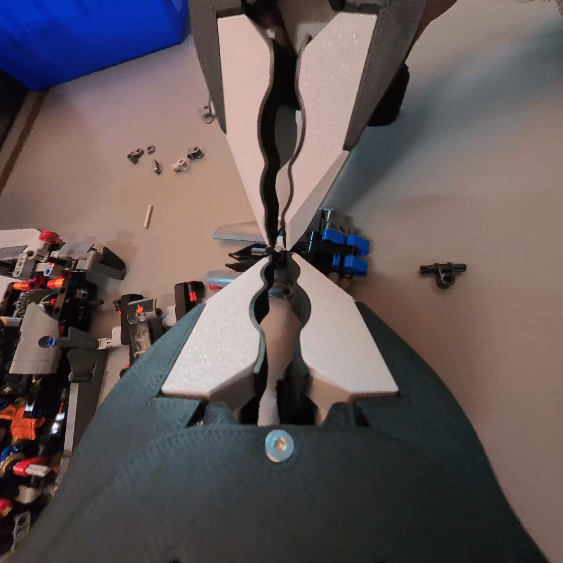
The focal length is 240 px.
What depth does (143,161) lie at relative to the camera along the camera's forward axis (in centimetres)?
25.2

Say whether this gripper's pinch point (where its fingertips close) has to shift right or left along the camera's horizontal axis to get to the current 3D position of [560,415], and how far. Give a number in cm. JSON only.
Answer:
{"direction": "right", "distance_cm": 13.6}

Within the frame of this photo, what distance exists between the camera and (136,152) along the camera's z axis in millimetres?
253

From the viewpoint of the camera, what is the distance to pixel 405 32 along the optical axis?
0.079 metres

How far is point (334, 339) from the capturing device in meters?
0.078

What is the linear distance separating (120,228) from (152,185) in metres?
0.053

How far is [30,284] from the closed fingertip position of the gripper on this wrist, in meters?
0.225

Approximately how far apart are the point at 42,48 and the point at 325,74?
442 mm

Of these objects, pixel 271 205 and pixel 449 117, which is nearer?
pixel 271 205

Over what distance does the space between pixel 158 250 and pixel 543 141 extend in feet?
0.962

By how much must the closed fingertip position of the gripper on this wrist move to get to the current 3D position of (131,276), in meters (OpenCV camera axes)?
(-0.134, 0.011, 0.059)

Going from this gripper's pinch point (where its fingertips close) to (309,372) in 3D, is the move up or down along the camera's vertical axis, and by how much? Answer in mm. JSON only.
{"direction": "down", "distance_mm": 42}

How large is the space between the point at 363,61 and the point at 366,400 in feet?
0.373

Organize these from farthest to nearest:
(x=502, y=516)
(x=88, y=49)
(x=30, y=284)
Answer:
(x=88, y=49)
(x=30, y=284)
(x=502, y=516)

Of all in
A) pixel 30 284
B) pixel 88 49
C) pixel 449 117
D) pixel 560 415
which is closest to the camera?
pixel 560 415

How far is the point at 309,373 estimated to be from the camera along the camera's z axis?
6.8 centimetres

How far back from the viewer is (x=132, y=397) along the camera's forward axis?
6.2 centimetres

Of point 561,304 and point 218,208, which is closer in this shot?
point 561,304

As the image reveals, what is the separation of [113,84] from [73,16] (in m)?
0.062

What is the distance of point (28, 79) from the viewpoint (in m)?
0.342

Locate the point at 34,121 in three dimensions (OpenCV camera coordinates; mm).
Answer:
(-351, -227, 336)

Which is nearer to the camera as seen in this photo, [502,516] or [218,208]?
[502,516]

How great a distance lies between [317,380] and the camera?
67 mm

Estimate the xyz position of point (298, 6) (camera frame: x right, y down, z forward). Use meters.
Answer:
(0.007, -0.115, 0.098)

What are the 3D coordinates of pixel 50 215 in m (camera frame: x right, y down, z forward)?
(-0.259, -0.074, 0.266)

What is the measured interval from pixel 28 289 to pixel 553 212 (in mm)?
390

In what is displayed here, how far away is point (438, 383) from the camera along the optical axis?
0.065 m
